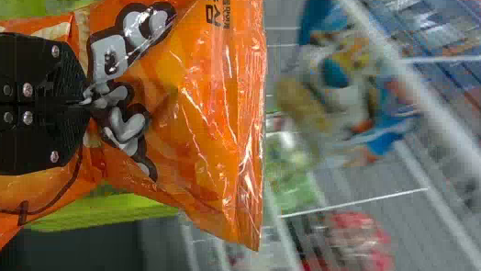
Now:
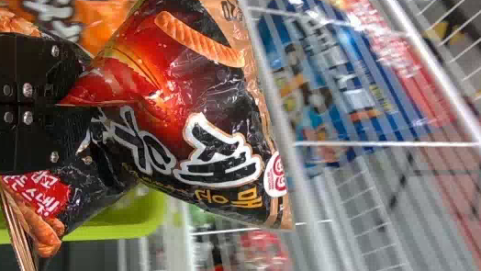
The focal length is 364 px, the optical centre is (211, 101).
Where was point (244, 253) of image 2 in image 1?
[337, 235]
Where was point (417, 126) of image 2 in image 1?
out of view
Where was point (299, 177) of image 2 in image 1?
[421, 91]
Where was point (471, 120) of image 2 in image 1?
out of view
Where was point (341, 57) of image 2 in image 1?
out of view
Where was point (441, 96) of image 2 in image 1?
out of view
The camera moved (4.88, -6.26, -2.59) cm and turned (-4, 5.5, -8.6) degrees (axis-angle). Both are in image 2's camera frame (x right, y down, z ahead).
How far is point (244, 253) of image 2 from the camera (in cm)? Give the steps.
In image 1: (337, 235)
Lens distortion: small
With the camera's turn undone = (337, 235) rotated by (4, -5.5, 8.6) degrees = (278, 218)
Disparity in y = 218 - 253 = -35 px
Pixels from centre = 218 - 101 = 117 px
Depth = (focal length × move down - pixels from centre × move ahead) / disparity = (364 × (-6.26) - 117 × (-2.59)) / (-35) = (-2278.64 - (-303.03)) / (-35) = -1975.61 / (-35) = 56.4 cm
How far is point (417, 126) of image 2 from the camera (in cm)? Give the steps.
In image 1: out of view, so can't triangulate
Depth ≈ 42.1 cm
